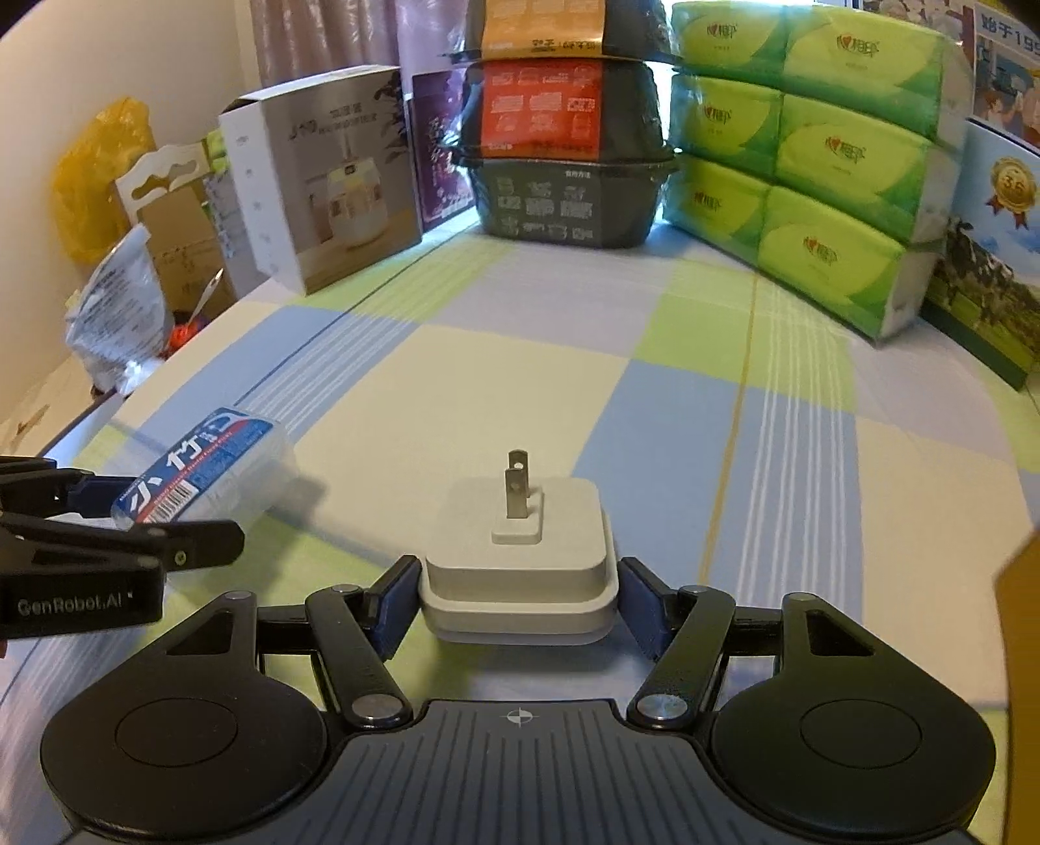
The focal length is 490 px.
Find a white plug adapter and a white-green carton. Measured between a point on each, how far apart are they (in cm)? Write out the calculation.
White plug adapter: pixel (521, 561), depth ≈ 12.0 cm
White-green carton: pixel (883, 174), depth ≈ 22.2 cm
Gap across the image ≈ 32.9 cm
Depth gap = 22.2 − 12.0 = 10.2 cm
Straight-line distance = √(gap across the image² + depth gap²) = √(32.9² + 10.2²) = 34.4 cm
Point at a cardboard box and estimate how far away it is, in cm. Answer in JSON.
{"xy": [319, 151], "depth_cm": 31.7}
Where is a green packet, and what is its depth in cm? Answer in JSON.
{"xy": [727, 121], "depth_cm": 32.3}
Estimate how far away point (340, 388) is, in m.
0.286
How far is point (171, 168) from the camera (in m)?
0.937
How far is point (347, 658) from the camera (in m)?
0.070
